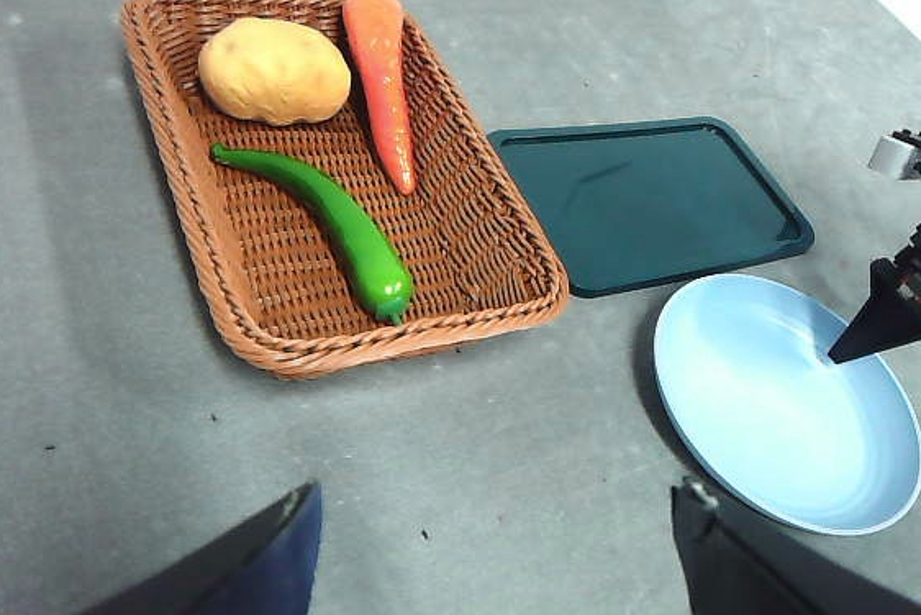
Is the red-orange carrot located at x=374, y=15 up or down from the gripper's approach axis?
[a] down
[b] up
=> b
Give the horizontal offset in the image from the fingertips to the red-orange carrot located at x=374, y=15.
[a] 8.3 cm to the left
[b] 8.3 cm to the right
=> a
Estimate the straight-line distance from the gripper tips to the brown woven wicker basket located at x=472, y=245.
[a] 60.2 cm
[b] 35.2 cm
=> b
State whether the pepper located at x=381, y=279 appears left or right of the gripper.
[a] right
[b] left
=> b
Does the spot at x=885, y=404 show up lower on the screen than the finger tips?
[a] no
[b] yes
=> a
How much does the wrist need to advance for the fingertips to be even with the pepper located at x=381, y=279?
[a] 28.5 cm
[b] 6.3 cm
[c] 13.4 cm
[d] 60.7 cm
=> a
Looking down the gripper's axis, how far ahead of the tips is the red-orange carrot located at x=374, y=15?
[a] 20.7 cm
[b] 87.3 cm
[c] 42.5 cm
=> c
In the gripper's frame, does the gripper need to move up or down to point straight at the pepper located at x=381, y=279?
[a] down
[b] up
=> a
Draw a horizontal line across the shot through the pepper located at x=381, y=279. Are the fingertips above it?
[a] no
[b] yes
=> a
